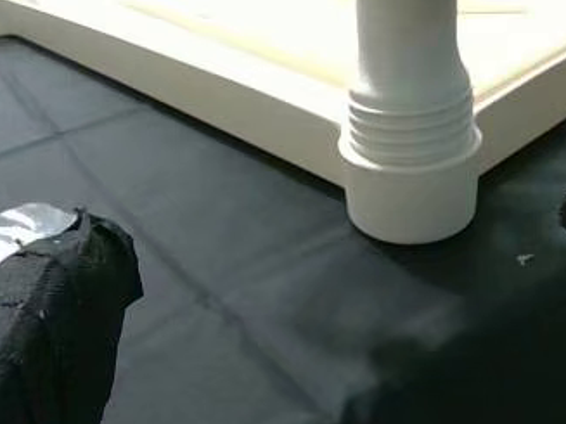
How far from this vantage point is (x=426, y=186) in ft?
0.890

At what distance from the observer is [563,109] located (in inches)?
13.81

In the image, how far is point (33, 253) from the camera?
0.087 metres

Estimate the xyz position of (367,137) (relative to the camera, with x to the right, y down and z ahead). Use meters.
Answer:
(0.033, -0.029, 0.271)

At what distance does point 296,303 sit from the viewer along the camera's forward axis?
0.273 metres

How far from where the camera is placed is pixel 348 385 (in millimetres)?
235

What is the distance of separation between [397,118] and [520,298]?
0.256 ft

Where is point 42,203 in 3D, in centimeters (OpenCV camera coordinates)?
(-11.9, -0.5, 36.1)

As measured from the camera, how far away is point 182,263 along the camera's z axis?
0.303 m

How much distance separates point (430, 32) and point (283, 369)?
0.126 m

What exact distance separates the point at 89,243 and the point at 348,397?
0.156 m

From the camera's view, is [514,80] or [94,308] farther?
[514,80]

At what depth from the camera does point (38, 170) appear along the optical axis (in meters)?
0.393

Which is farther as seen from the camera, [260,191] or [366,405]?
[260,191]

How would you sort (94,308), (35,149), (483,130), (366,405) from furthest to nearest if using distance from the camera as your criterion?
(35,149), (483,130), (366,405), (94,308)

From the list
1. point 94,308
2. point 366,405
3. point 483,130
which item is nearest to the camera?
point 94,308

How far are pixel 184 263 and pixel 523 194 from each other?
0.149m

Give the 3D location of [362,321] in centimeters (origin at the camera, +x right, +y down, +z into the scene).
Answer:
(2.9, 3.9, 25.9)

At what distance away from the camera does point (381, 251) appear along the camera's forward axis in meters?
0.291

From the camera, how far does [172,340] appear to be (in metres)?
0.263

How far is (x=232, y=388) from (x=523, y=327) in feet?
0.332

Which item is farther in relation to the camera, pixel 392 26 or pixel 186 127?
pixel 186 127

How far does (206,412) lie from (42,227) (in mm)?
151
